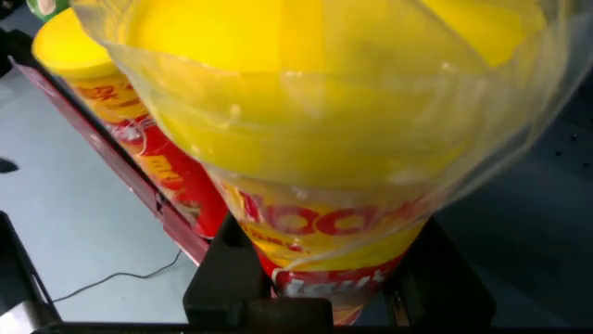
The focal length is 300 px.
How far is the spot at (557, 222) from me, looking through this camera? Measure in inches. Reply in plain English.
Around 11.1 in.

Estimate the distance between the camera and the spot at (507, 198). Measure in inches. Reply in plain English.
Roughly 11.8 in from the viewpoint.

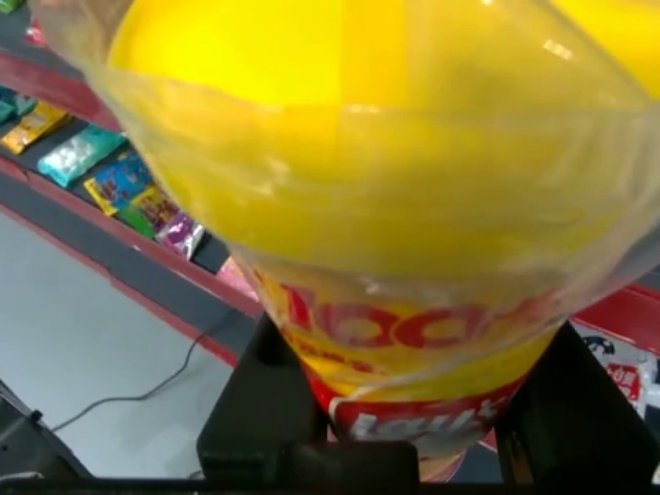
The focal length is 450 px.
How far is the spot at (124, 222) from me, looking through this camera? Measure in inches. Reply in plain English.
Around 38.5 in.

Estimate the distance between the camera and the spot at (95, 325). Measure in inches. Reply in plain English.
Roughly 56.4 in from the viewpoint.

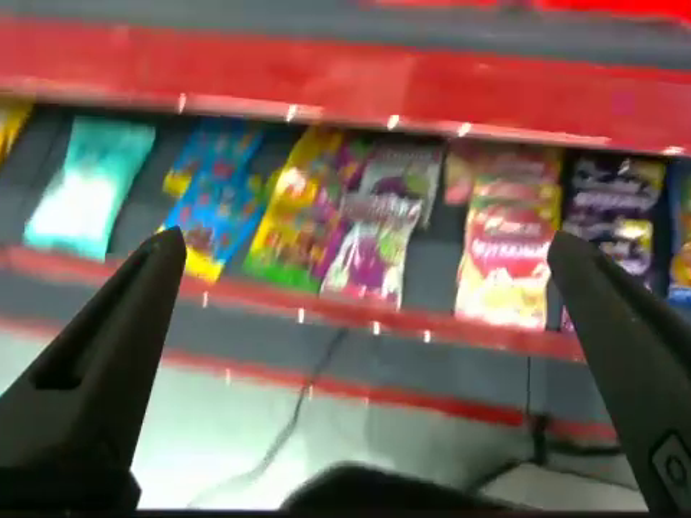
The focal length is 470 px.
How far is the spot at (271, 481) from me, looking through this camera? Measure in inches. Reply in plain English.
Around 38.6 in.

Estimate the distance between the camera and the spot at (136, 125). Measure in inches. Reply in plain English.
Roughly 28.4 in from the viewpoint.

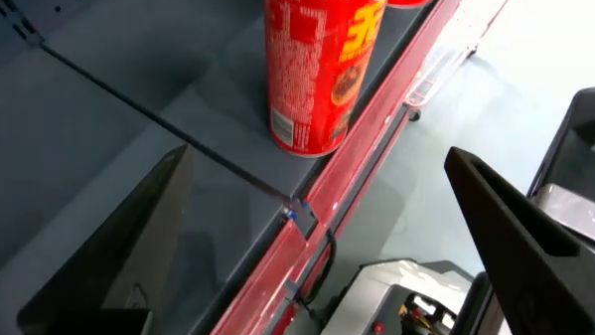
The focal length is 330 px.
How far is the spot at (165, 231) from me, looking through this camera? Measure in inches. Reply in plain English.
Around 3.9 in.

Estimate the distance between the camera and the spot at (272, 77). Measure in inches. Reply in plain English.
Roughly 8.4 in from the viewpoint.

